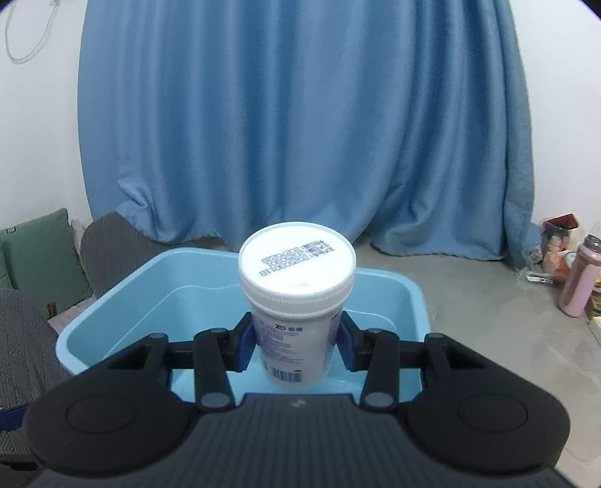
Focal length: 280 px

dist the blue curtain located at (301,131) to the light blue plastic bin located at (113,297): 59.2 centimeters
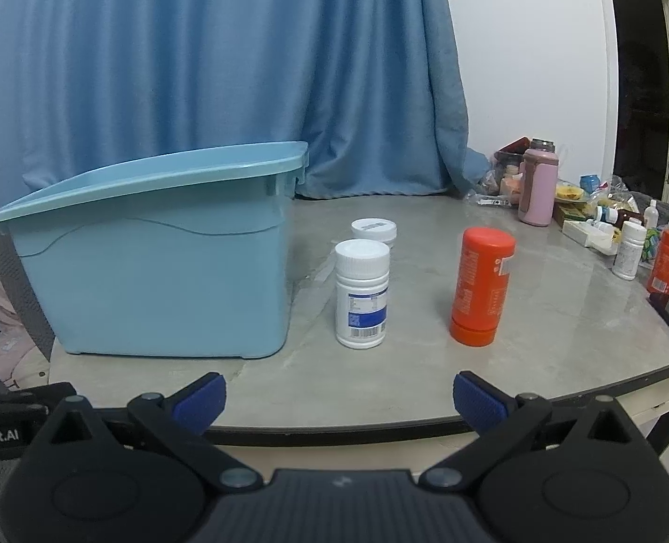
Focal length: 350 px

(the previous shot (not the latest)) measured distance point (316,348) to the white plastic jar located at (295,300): 3.4 centimeters
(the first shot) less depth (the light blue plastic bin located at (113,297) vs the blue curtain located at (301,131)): the light blue plastic bin
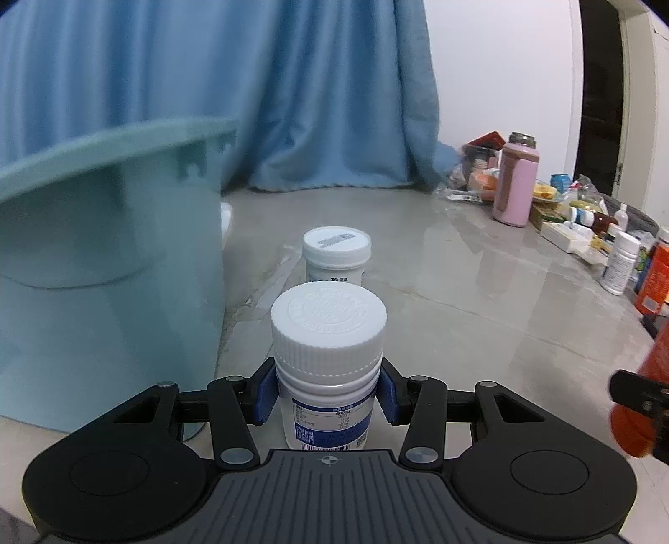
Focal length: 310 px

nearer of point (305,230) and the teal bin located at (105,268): the teal bin located at (105,268)
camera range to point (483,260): 39.8 centimeters
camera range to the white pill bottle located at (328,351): 10.0 centimeters
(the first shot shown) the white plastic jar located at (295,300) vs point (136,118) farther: point (136,118)
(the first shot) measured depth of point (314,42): 55.3 centimeters
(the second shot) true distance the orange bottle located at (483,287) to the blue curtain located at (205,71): 82.6 centimeters
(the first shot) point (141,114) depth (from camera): 69.8 centimeters
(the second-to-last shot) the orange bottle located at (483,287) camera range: 28.2 centimeters
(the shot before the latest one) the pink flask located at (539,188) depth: 62.8 centimeters
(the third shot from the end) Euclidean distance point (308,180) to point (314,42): 37.2 centimeters
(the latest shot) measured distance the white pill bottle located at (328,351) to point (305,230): 39.0 centimeters
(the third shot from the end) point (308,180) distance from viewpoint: 70.9 centimeters
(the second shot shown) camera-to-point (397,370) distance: 28.8 centimeters
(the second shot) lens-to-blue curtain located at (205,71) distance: 73.8 centimeters
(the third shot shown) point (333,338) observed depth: 10.2 centimeters
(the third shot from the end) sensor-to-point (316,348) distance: 11.4 centimeters
